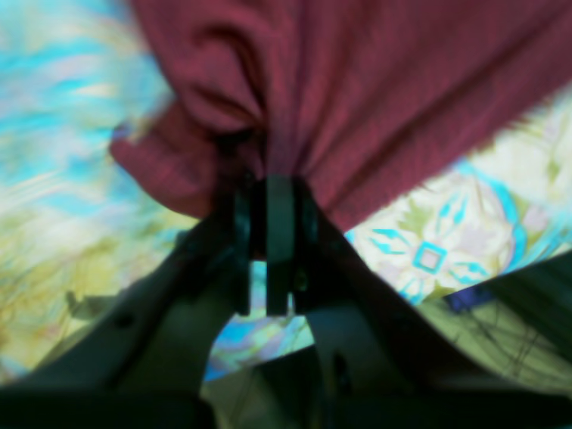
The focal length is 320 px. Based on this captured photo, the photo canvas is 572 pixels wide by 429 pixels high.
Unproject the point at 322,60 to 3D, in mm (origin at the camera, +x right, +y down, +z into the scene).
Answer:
(13, -56, 119)

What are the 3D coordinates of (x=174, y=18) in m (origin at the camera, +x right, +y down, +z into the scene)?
(-0.040, -0.071, 0.115)

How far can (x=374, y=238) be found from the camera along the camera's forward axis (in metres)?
0.153

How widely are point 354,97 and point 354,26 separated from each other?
0.079 feet

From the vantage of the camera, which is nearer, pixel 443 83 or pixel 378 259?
pixel 443 83

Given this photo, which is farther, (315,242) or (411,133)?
(411,133)

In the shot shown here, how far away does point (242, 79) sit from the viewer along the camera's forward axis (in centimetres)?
11.8

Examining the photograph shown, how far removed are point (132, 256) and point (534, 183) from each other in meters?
0.185

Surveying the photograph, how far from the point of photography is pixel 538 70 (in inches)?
4.95

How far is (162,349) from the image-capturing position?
0.062 metres

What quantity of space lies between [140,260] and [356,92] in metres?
0.118

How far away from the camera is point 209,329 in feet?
0.288

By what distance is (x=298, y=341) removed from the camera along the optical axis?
0.165 metres

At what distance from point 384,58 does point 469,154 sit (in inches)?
2.18

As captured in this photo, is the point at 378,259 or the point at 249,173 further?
the point at 378,259

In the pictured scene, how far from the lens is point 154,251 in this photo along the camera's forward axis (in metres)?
0.146

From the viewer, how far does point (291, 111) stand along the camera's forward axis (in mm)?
121

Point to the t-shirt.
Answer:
(361, 89)
